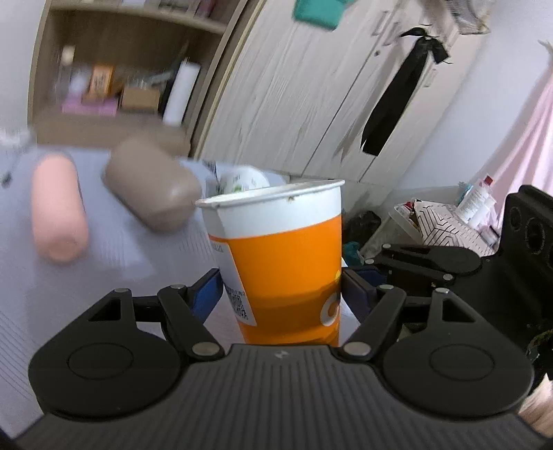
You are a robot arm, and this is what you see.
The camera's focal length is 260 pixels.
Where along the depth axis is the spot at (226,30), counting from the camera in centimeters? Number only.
51
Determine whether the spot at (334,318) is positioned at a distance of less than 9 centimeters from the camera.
No.
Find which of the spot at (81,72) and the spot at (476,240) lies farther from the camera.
spot at (476,240)
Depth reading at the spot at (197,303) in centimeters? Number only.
10
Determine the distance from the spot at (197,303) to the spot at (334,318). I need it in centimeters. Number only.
7
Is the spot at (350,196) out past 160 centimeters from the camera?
No.
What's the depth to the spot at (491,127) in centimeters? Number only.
91
